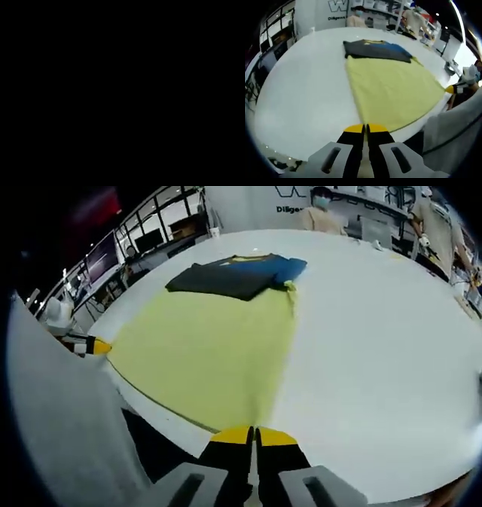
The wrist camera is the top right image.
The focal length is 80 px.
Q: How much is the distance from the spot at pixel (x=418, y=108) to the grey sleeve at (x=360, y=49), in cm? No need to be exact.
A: About 29 cm.
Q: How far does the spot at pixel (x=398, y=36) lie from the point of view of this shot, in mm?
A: About 817 mm.
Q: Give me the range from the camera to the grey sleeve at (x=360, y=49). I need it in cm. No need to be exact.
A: About 29 cm.
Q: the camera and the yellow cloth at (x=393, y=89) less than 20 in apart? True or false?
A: True.
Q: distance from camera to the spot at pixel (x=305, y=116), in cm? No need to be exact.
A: About 12 cm.
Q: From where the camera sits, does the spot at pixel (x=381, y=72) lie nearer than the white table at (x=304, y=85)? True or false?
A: False.
